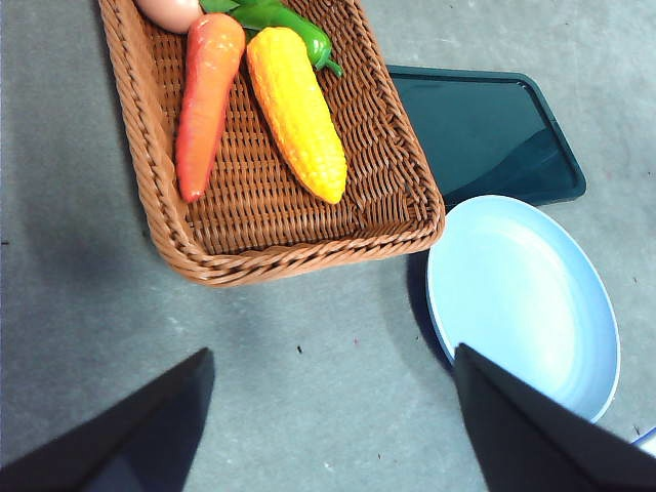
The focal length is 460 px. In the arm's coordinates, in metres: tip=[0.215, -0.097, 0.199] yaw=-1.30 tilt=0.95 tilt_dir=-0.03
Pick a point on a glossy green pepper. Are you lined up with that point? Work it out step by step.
Glossy green pepper: pixel (282, 17)
Going straight down, the gripper lands at: (217, 448)
Gap right in the image: about 0.000 m
Gap up in the image: about 0.305 m
Image right, in the arm's axes = (cos(yaw), sin(yaw)) = (cos(-1.30), sin(-1.30)) = (0.267, -0.964)
Image up, in the arm's axes = (-sin(yaw), cos(yaw)) = (0.964, 0.267)
Move = gap right * image right + gap up * image up = 0.000 * (0.267, -0.964) + 0.305 * (0.964, 0.267) = (0.294, 0.081) m
Goal = tip + move = (0.215, -0.097) + (0.294, 0.081) = (0.509, -0.016) m
Length of the move = sqrt(0.294^2 + 0.081^2) = 0.305 m
Lined up (within 0.02 m)? 0.305 >= 0.02, so no
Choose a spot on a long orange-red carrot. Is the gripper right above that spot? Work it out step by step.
Long orange-red carrot: pixel (205, 96)
Going straight down, the gripper lands at: (217, 448)
Gap right in the image: about -0.046 m
Gap up in the image: about 0.206 m
Image right, in the arm's axes = (cos(yaw), sin(yaw)) = (cos(-1.30), sin(-1.30)) = (0.267, -0.964)
Image up, in the arm's axes = (-sin(yaw), cos(yaw)) = (0.964, 0.267)
Move = gap right * image right + gap up * image up = -0.046 * (0.267, -0.964) + 0.206 * (0.964, 0.267) = (0.186, 0.099) m
Goal = tip + move = (0.215, -0.097) + (0.186, 0.099) = (0.401, 0.002) m
Length of the move = sqrt(0.186^2 + 0.099^2) = 0.211 m
Lined up (within 0.02 m)? 0.211 >= 0.02, so no
